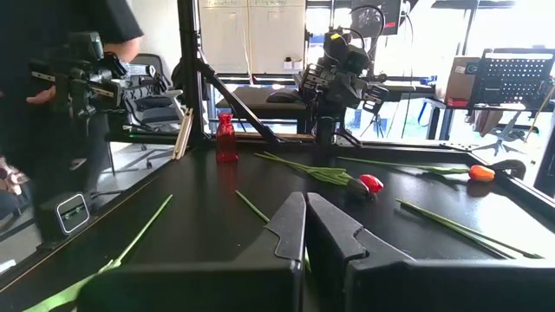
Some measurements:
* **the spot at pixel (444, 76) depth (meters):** 2.3
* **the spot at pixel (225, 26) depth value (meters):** 3.2
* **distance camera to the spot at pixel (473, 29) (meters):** 3.3
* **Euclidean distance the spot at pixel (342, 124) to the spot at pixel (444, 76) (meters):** 2.0
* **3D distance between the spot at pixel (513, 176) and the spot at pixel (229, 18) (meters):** 3.3
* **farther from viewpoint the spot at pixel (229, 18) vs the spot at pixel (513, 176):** spot at pixel (229, 18)
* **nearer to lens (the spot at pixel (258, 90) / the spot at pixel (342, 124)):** spot at pixel (342, 124)
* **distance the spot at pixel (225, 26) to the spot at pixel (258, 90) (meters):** 2.1
